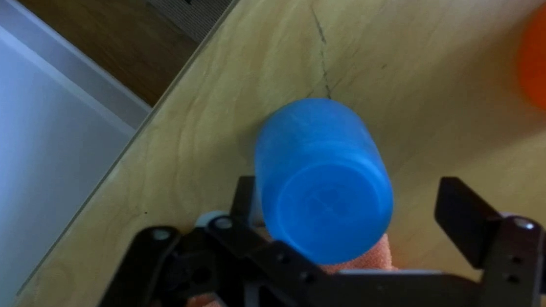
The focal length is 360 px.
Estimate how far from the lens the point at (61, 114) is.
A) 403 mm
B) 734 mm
B
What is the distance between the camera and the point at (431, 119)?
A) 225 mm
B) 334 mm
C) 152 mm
A
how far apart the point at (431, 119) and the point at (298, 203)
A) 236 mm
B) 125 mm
B
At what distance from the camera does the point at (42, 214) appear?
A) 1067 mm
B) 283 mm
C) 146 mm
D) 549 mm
D
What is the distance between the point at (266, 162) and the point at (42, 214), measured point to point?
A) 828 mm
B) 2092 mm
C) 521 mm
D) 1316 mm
C
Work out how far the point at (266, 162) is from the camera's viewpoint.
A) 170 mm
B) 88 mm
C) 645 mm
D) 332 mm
A
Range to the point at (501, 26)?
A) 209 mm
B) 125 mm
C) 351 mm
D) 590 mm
A
